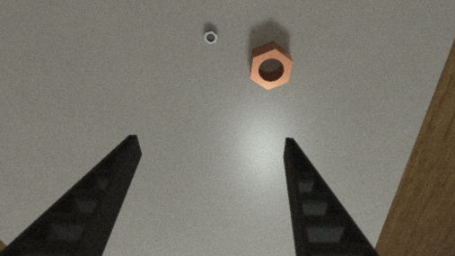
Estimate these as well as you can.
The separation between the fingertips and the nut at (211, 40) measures 122 mm.
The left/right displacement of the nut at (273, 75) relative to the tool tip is 38 mm to the right.
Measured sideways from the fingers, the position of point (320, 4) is 73 mm to the right.
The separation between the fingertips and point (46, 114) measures 221 mm.
